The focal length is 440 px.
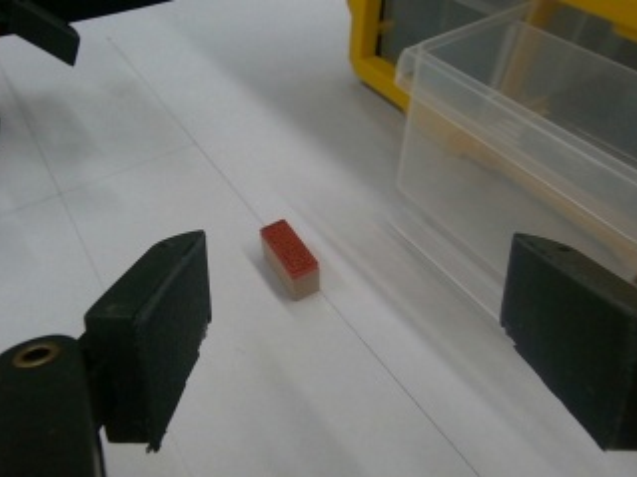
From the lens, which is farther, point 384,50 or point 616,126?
point 384,50

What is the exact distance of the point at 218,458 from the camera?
0.573ft

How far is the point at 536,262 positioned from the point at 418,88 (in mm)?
112

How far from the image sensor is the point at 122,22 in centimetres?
42.6

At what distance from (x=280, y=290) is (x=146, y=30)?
0.329m

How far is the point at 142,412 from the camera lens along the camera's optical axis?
6.9 centimetres

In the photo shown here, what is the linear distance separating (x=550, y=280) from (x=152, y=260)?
7.8 centimetres

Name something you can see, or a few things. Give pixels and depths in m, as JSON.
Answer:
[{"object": "block", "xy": [290, 260], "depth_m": 0.209}, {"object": "drawer", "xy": [574, 150], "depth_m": 0.138}]

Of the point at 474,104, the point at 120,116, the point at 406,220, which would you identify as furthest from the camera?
the point at 120,116

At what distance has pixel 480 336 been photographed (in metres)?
0.211

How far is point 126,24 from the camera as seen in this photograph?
1.385 feet

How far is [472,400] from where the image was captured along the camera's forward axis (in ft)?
0.625

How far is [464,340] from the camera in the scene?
0.687ft

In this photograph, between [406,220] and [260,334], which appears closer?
[260,334]

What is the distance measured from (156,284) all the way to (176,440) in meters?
0.133

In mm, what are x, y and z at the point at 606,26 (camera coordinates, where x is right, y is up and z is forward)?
(132, 97, 198)

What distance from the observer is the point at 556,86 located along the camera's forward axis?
8.19 inches

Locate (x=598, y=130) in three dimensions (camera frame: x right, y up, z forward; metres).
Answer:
(0.131, 0.051, 0.203)
